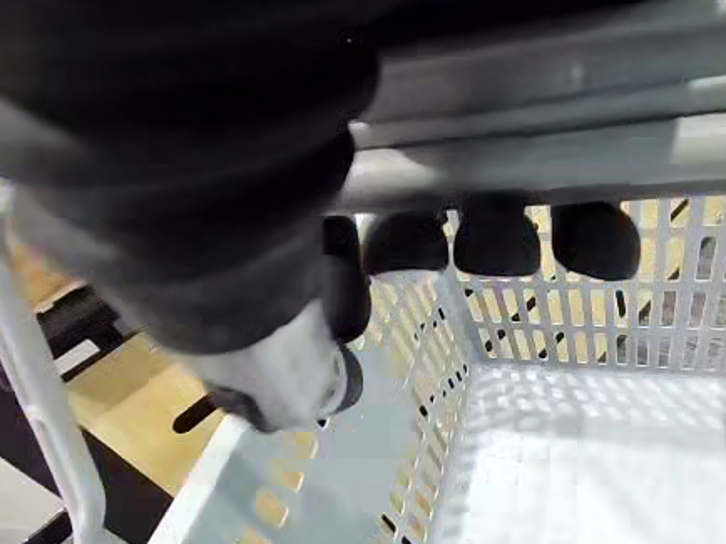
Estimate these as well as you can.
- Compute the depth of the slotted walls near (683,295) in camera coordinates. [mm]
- 293mm
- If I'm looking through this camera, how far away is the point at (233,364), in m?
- 0.077m
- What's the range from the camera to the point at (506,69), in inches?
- 2.9in
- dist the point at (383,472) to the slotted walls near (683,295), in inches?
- 8.1in
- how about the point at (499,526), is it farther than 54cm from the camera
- No
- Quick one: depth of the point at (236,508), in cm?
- 17.3cm
